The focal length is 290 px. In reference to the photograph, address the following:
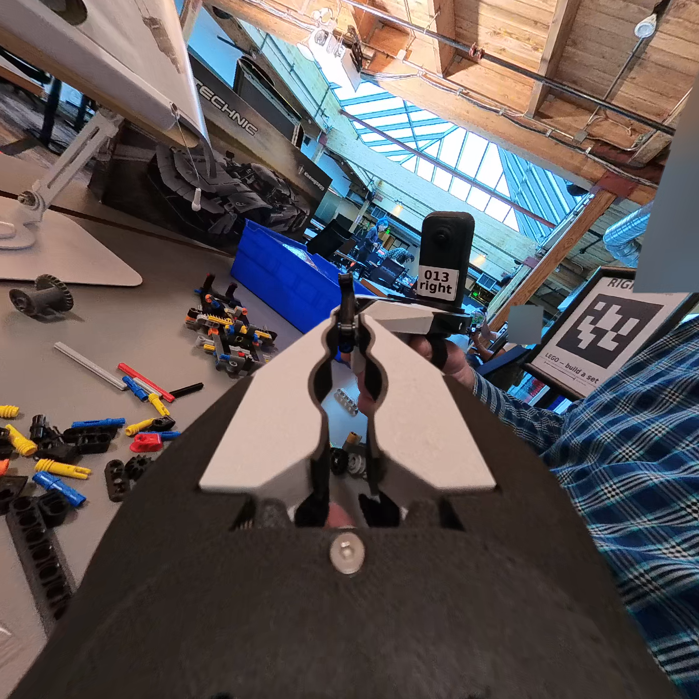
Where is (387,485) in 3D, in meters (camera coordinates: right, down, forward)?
(0.009, 0.033, 0.071)

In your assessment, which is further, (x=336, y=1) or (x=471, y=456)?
(x=336, y=1)

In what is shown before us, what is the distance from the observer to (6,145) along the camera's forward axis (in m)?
2.505

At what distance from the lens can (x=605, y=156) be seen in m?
3.217

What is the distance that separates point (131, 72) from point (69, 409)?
0.271 meters

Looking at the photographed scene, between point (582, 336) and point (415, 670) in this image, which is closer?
point (415, 670)

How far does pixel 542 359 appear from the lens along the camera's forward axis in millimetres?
742

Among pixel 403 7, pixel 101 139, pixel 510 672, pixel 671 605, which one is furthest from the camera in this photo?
pixel 403 7

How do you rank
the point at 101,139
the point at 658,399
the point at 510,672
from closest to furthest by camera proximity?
1. the point at 510,672
2. the point at 658,399
3. the point at 101,139

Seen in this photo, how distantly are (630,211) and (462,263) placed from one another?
500.8 centimetres

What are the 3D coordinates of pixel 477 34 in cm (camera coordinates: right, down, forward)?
(141.2, -348.0, 323.6)

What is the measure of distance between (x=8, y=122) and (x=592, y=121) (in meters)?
6.049

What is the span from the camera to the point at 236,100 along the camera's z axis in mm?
499

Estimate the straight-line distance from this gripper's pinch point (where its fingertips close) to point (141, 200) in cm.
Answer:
55.4

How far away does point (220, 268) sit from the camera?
536 mm

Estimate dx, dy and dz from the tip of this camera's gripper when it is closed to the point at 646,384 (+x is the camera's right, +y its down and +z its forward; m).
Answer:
(0.259, 0.046, 0.104)

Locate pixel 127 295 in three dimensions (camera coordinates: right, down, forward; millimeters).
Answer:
(-230, -56, 304)

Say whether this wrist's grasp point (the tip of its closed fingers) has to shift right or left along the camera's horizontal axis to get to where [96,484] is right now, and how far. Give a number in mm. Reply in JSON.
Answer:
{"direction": "left", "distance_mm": 129}

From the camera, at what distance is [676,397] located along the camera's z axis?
222 millimetres

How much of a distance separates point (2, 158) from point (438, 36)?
4.057m

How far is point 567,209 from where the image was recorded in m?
4.488

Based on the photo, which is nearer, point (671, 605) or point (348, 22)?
point (671, 605)

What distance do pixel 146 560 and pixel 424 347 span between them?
0.646 feet

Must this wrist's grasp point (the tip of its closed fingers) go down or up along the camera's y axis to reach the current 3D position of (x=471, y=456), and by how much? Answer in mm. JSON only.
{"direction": "down", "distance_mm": 41}

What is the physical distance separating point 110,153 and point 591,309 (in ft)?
3.268

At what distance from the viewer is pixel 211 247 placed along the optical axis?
0.619m

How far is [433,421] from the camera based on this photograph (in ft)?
0.257
